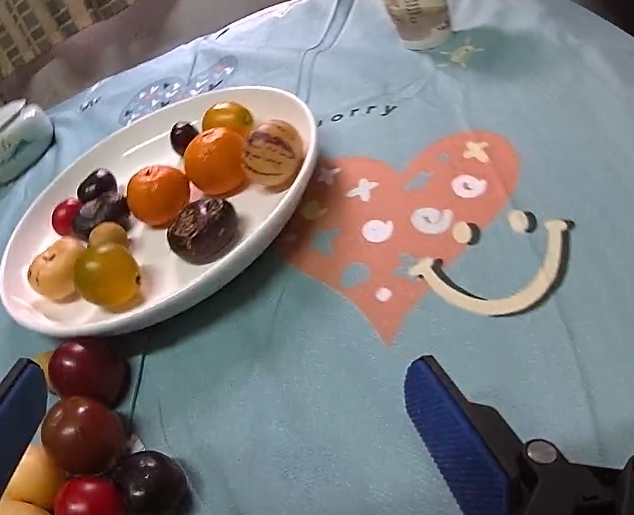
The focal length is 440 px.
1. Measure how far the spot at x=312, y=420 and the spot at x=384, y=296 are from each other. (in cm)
Around 7 cm
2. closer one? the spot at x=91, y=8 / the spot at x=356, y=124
The spot at x=356, y=124
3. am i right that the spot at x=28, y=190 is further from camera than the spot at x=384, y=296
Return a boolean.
True
